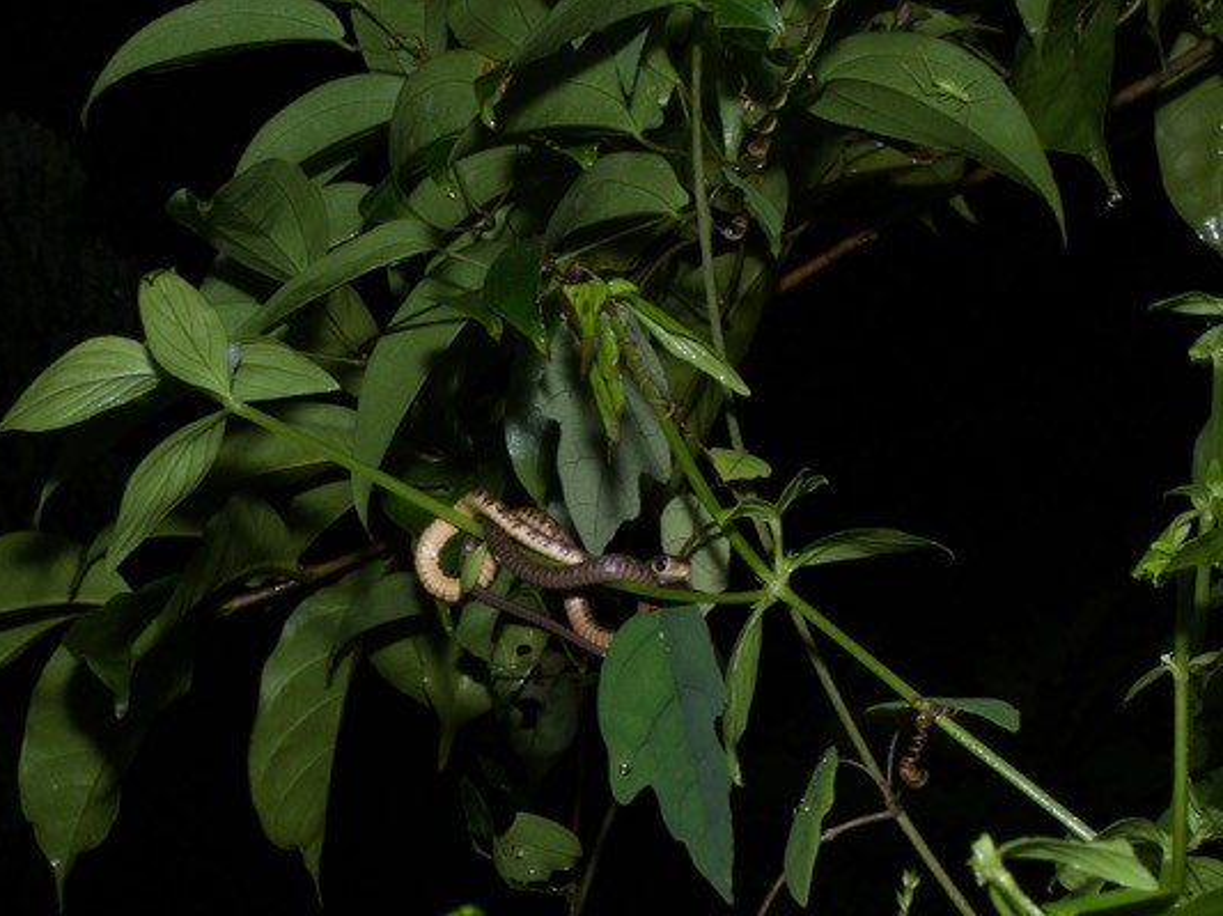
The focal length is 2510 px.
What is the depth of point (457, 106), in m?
0.776
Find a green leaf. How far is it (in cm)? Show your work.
Location: (304, 719)
Endpoints: (281, 845), (329, 586)
Size in the image = √((329 - 281)² + (845 - 586)²) = 263 px
Actual size ≈ 9.6 cm
Distance from the camera = focal length × actual size / size in the image = 2510 × 9.6 / 263 = 91.6 cm
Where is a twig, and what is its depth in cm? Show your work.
Location: (985, 175)
Endpoints: (779, 285), (1214, 47)
Size in the image = √((1214 - 779)² + (285 - 47)²) = 496 px
Actual size ≈ 18.0 cm
Distance from the camera = focal length × actual size / size in the image = 2510 × 18.0 / 496 = 91.1 cm
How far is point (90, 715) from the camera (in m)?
0.900
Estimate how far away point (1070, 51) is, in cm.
82.4
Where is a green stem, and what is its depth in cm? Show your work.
Location: (705, 233)
Endpoints: (696, 40), (737, 448)
Size in the image = √((737 - 696)² + (448 - 40)²) = 410 px
Actual size ≈ 12.0 cm
Distance from the camera = focal length × actual size / size in the image = 2510 × 12.0 / 410 = 73.5 cm
